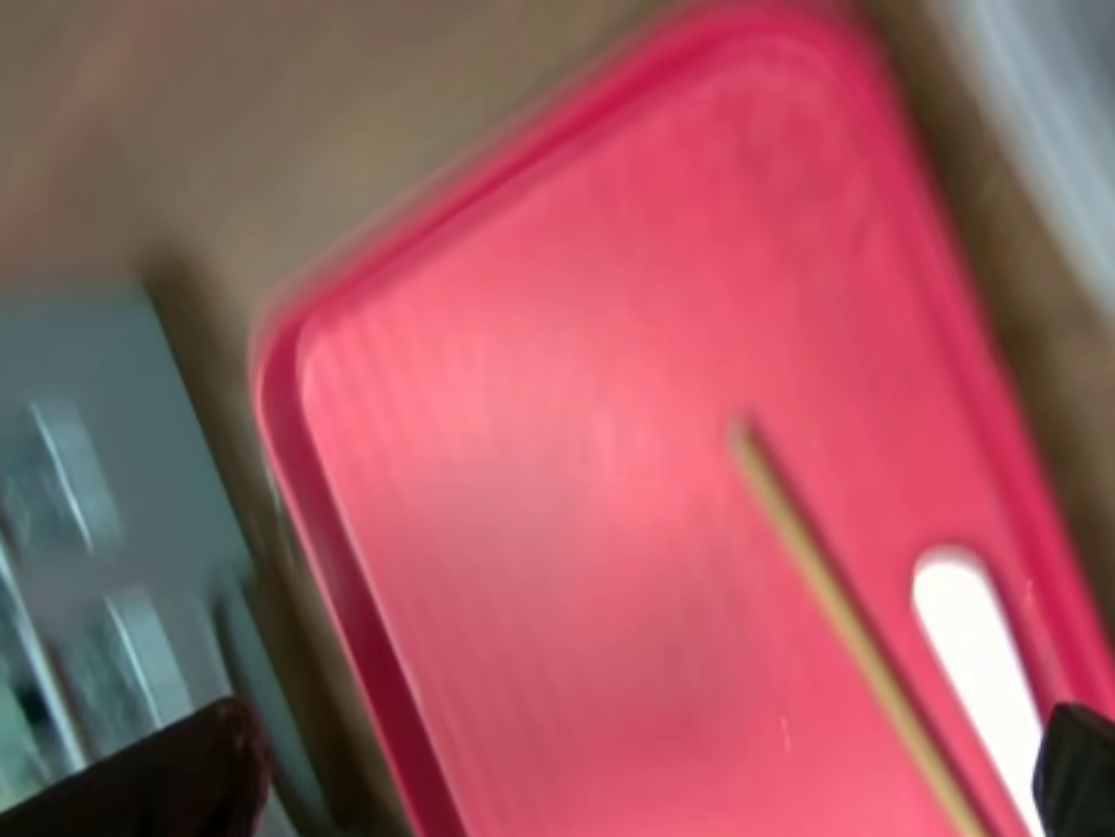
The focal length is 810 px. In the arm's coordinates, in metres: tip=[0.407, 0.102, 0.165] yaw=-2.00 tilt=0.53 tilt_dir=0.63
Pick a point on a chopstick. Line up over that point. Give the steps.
Chopstick: pixel (761, 470)
Going straight down, the gripper lands at: (912, 471)
Offset right in the picture ≈ -0.048 m
Offset up in the picture ≈ -0.005 m
Picture right, in the arm's axes = (cos(yaw), sin(yaw)) = (cos(-2.00), sin(-2.00)) = (-0.416, -0.909)
Picture up, in the arm's axes = (-sin(yaw), cos(yaw)) = (0.909, -0.416)
Move = offset right × picture right + offset up × picture up = -0.048 × (-0.416, -0.909) + (-0.005) × (0.909, -0.416) = (0.015, 0.046) m
Target = tip + move = (0.407, 0.102) + (0.015, 0.046) = (0.422, 0.148) m
Distance to move = √(0.015² + 0.046²) = 0.048 m
Already lined up (within 0.02 m)? 0.048 ≥ 0.02, so no
